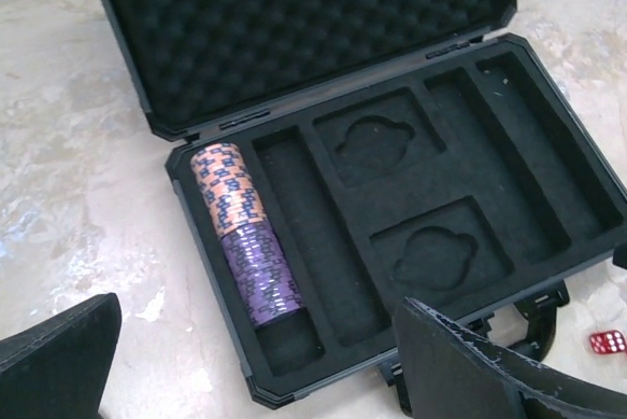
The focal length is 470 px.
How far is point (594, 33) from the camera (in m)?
0.478
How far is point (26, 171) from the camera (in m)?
0.413
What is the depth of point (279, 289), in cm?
31.9
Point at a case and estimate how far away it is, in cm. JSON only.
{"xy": [445, 197], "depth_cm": 35.9}
